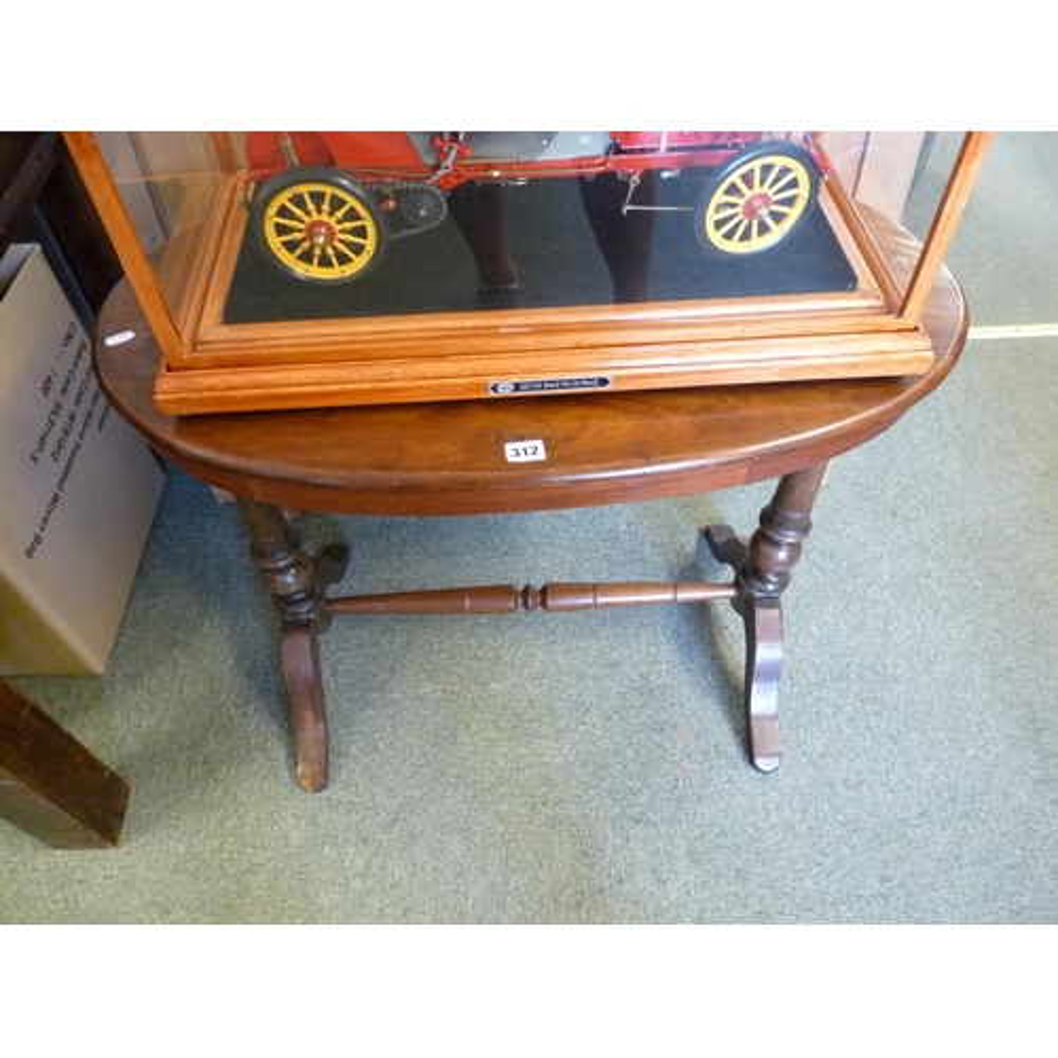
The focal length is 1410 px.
Prompt: size check: the metal nameplate or the wooden case frame, which wins?
Response: The wooden case frame

Prompt: What is the length of the glass display case at its widest or tallest, whichever is longer, in cm? Roughly is fine.
Response: Around 60 centimeters

Prompt: What is the distance between the metal nameplate at (551, 386) and the wooden case frame at (521, 335), measured point to point, in cm? Roughly is fine.
Response: Around 4 centimeters

